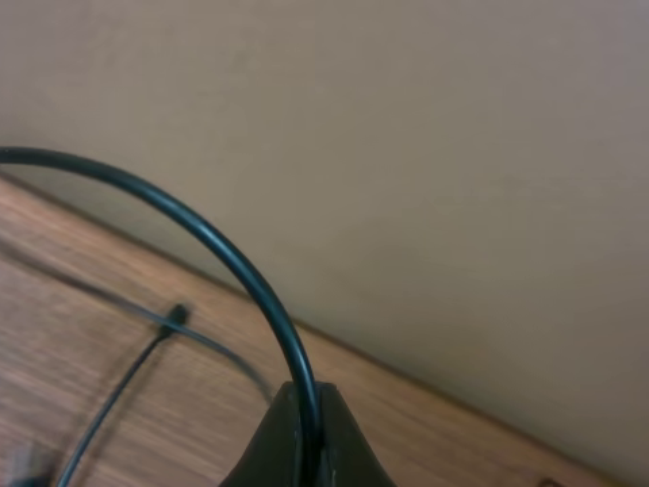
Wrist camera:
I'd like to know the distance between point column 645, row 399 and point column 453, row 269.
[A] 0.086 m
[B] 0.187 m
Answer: B
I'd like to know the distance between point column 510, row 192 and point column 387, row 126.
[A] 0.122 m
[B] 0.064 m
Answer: B
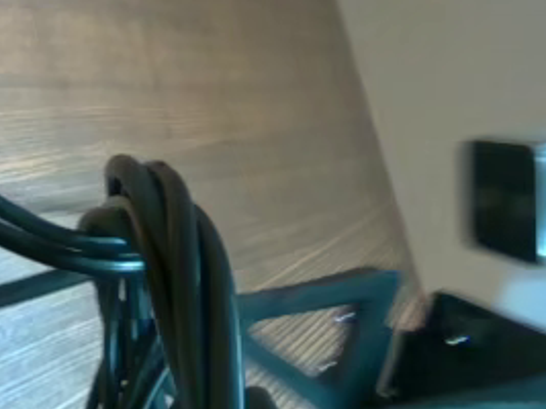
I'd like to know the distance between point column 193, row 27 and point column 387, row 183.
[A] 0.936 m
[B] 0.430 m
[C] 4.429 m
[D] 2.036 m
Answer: B
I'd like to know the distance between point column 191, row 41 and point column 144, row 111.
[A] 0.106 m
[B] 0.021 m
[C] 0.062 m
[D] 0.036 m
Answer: A
